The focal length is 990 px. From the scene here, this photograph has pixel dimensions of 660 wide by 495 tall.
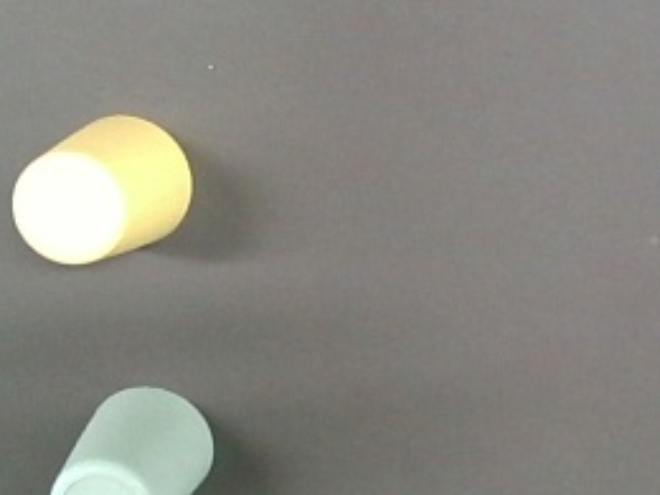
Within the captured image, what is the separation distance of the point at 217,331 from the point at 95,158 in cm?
14.5

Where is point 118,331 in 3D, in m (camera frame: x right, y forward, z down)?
(-0.124, 0.609, 0.050)

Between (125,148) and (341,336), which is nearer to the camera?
(125,148)

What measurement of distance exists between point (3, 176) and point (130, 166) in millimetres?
111

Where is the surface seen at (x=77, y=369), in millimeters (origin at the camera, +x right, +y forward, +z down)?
(-150, 618, 73)

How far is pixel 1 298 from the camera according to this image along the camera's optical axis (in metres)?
0.61

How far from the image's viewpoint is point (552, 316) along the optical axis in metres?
0.57

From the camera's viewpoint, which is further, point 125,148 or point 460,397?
point 460,397

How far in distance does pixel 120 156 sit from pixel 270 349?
0.15 meters

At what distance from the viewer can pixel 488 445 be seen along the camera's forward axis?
0.60 metres

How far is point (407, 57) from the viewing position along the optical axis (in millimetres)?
547

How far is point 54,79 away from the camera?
57.7 cm

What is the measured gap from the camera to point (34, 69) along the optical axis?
577 mm

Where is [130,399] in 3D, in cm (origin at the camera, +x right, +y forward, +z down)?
(-11.6, 60.6, 9.0)

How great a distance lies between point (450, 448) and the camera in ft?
1.97

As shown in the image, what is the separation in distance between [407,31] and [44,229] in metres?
0.22

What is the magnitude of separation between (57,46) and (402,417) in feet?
0.96

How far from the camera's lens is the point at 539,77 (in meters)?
0.54

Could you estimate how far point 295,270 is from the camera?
23.07 inches

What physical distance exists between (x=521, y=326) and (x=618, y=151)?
118 millimetres
